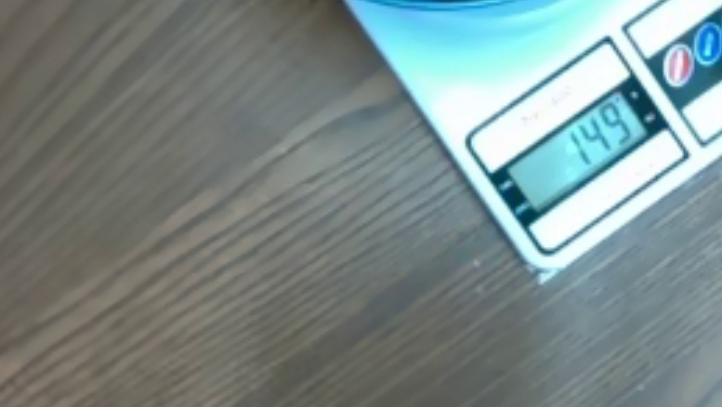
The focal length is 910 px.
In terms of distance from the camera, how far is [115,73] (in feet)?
1.25

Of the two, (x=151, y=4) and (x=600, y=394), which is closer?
(x=600, y=394)

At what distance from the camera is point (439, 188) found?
0.36 m

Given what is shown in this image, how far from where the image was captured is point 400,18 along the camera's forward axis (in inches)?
13.45

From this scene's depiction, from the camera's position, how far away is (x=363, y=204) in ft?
1.19

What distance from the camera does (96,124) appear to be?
380 mm

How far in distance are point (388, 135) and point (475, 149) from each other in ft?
0.14

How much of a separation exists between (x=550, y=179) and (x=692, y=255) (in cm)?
6.7

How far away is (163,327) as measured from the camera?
37.3 cm

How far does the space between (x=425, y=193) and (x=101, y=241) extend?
0.418ft

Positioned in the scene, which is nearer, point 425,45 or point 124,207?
point 425,45

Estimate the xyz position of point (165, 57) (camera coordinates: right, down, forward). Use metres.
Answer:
(-0.076, -0.059, 0.378)

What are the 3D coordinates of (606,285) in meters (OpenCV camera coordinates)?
(0.097, 0.033, 0.349)

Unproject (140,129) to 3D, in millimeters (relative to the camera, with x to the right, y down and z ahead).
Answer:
(-85, -30, 378)

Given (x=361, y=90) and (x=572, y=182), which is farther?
(x=361, y=90)

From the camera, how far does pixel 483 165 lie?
13.32 inches

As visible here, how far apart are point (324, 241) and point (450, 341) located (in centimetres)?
6.3

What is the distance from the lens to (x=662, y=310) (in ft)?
1.13

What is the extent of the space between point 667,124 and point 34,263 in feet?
0.82

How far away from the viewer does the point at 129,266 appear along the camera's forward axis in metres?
0.38

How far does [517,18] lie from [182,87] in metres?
0.14
